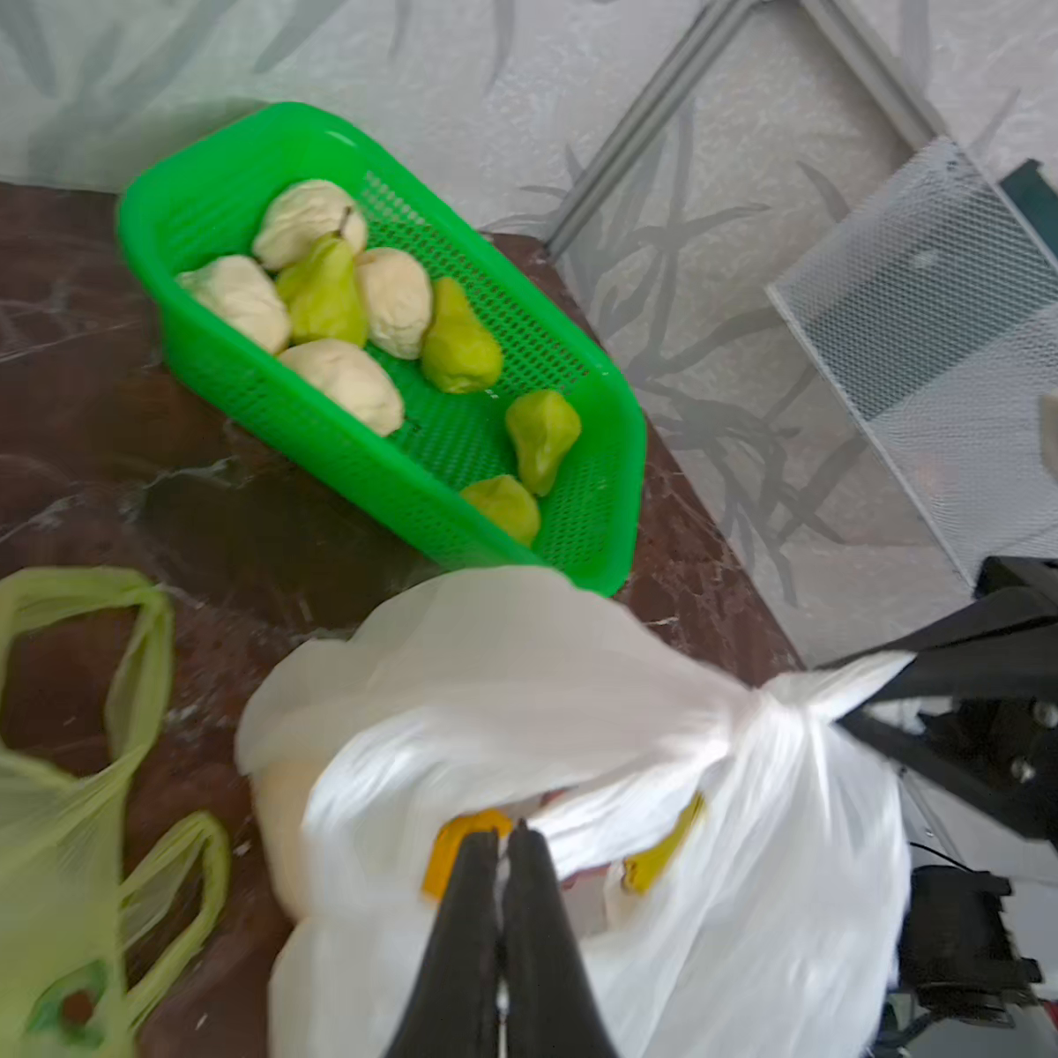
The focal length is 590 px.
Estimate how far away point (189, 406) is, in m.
0.391
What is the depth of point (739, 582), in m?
0.719
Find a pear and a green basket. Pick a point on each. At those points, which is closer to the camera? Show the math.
Pear: pixel (458, 354), depth ≈ 49.2 cm
Green basket: pixel (193, 207), depth ≈ 36.5 cm
Depths: 36.5 < 49.2
Answer: green basket
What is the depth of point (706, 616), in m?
0.645
